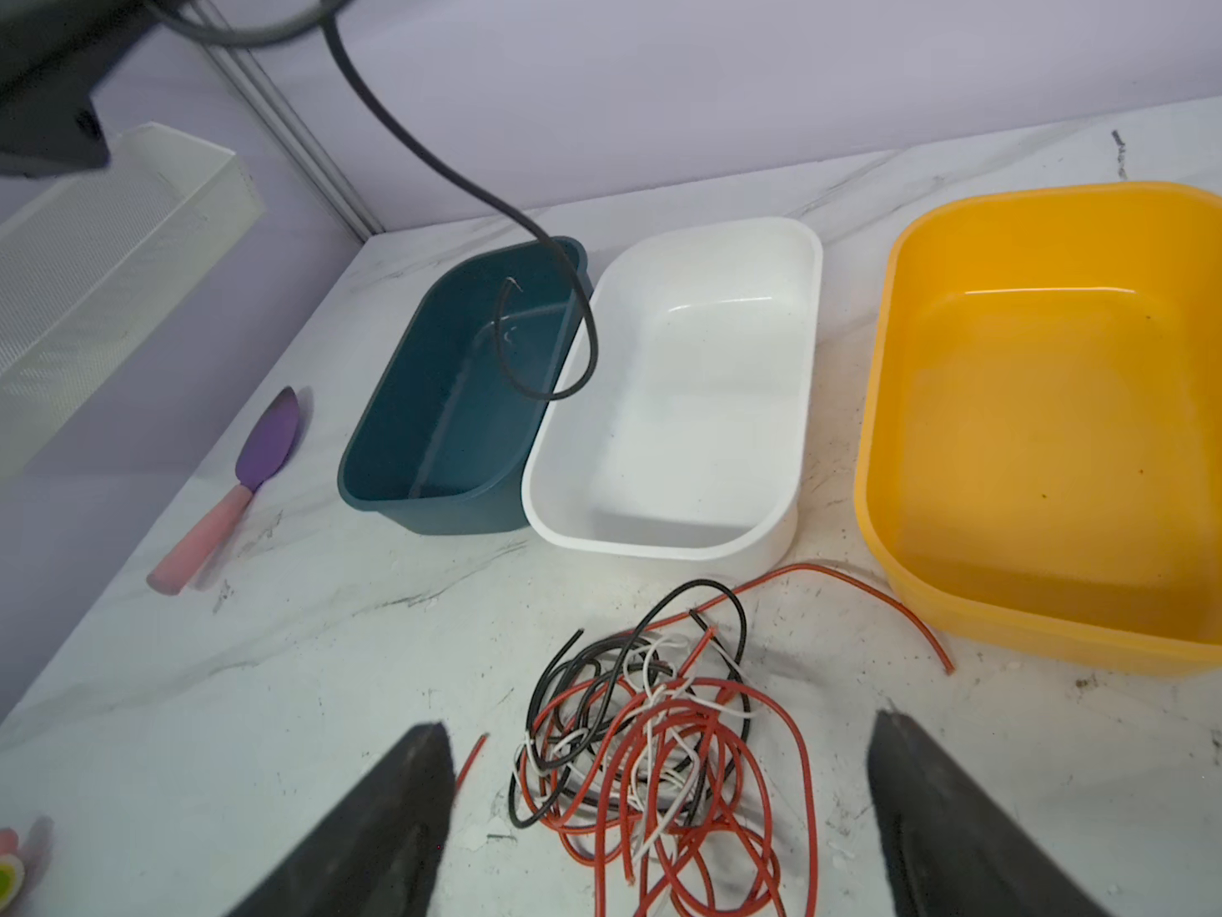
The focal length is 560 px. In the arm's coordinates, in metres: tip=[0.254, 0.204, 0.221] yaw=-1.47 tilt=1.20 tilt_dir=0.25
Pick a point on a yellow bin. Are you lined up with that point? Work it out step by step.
Yellow bin: pixel (1106, 502)
Spot straight below the gripper: (828, 857)
Error right in the picture ≈ 0.163 m
Error up in the picture ≈ 0.127 m
Picture right, in the arm's axes = (cos(yaw), sin(yaw)) = (cos(-1.47), sin(-1.47)) = (0.101, -0.995)
Picture up, in the arm's axes = (-sin(yaw), cos(yaw)) = (0.995, 0.101)
Move = error right · picture right + error up · picture up = 0.163 · (0.101, -0.995) + 0.127 · (0.995, 0.101) = (0.143, -0.149) m
Target = tip + move = (0.254, 0.204) + (0.143, -0.149) = (0.397, 0.055) m
Distance to move = √(0.143² + (-0.149)²) = 0.207 m
Lined up (within 0.02 m)? 0.207 ≥ 0.02, so no
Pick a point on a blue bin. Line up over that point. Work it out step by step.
Blue bin: pixel (433, 461)
Spot straight below the gripper: (828, 857)
Error right in the picture ≈ -0.266 m
Error up in the picture ≈ 0.260 m
Picture right, in the arm's axes = (cos(yaw), sin(yaw)) = (cos(-1.47), sin(-1.47)) = (0.101, -0.995)
Picture up, in the arm's axes = (-sin(yaw), cos(yaw)) = (0.995, 0.101)
Move = error right · picture right + error up · picture up = -0.266 · (0.101, -0.995) + 0.260 · (0.995, 0.101) = (0.232, 0.291) m
Target = tip + move = (0.254, 0.204) + (0.232, 0.291) = (0.486, 0.495) m
Distance to move = √(0.232² + 0.291²) = 0.372 m
Lined up already (within 0.02 m)? 0.372 ≥ 0.02, so no
